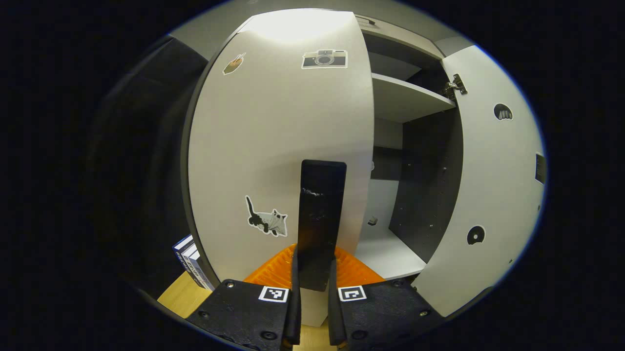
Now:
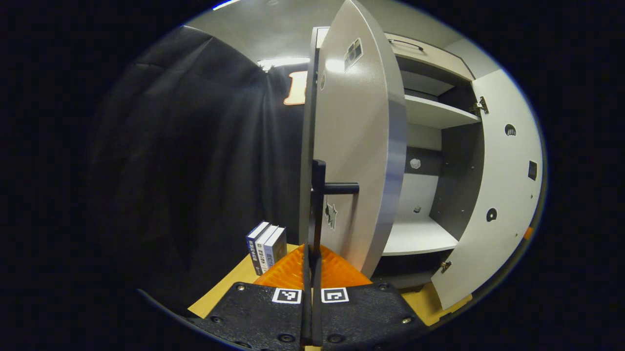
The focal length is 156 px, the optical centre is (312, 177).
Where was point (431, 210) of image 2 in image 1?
[391, 222]
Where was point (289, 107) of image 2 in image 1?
hidden
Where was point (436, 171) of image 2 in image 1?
[396, 175]
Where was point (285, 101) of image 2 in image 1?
hidden
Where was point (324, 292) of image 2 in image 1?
on the gripper
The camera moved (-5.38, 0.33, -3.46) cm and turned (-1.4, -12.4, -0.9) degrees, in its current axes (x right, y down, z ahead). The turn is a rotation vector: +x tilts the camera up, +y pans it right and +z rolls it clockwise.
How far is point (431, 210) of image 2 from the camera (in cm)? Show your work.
In image 1: (391, 222)
Lens distortion: too large to triangulate
Depth: about 17.2 cm
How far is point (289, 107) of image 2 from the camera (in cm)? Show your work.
In image 1: hidden, so can't triangulate
Depth: about 29.9 cm
